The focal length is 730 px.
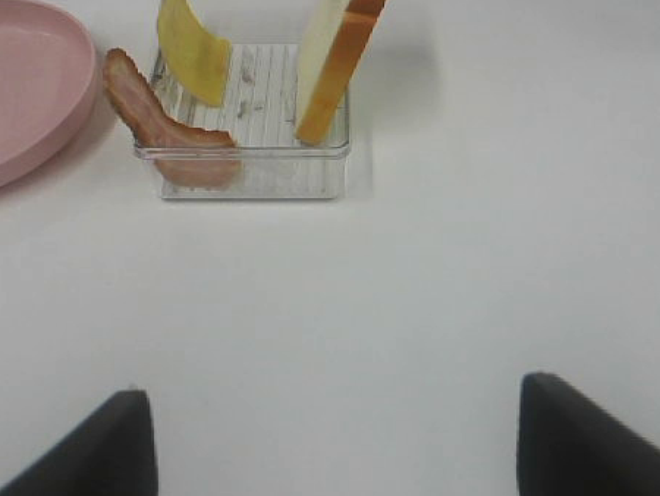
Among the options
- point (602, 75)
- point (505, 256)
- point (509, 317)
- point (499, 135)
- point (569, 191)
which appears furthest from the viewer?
point (602, 75)

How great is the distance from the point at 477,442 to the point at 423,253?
0.401 feet

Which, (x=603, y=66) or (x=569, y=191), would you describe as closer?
(x=569, y=191)

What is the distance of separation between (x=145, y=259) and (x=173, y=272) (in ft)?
0.069

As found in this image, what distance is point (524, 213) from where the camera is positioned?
0.461 m

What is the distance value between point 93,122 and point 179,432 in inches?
10.04

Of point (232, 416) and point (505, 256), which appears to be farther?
point (505, 256)

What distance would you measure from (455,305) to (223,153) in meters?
0.163

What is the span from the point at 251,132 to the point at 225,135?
1.30 inches

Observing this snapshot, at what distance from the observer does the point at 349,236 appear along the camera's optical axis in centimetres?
45.2

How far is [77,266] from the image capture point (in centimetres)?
44.2

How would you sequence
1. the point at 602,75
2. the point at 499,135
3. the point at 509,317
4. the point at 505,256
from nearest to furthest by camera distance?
the point at 509,317
the point at 505,256
the point at 499,135
the point at 602,75

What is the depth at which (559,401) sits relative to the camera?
10.6 cm

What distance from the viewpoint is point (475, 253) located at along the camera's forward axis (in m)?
0.441

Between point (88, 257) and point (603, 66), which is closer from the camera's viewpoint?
point (88, 257)

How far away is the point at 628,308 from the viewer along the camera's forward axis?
414 mm

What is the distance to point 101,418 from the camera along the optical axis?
0.104m

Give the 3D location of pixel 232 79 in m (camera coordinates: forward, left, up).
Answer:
(0.551, 0.073, 0.126)

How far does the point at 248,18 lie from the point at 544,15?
23.8 cm

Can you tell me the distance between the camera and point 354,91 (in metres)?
0.540

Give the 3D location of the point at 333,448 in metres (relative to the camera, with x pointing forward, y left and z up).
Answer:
(0.364, -0.002, -0.099)

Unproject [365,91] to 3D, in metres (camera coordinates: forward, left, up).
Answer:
(0.539, -0.026, 0.115)

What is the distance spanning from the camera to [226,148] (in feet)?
1.441
